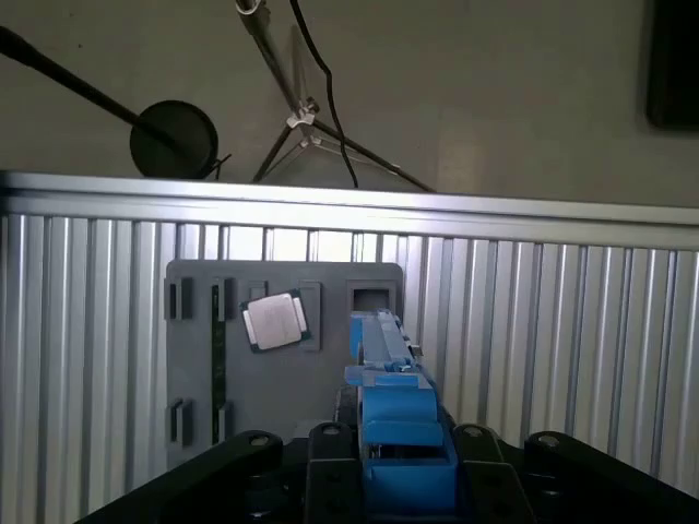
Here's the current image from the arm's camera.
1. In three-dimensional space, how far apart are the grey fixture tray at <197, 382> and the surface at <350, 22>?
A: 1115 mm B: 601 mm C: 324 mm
A
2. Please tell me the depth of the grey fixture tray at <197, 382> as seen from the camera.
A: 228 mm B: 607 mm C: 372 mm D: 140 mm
C
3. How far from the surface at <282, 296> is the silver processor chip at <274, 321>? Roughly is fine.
22 mm
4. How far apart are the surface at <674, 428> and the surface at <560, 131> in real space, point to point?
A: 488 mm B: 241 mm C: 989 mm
C
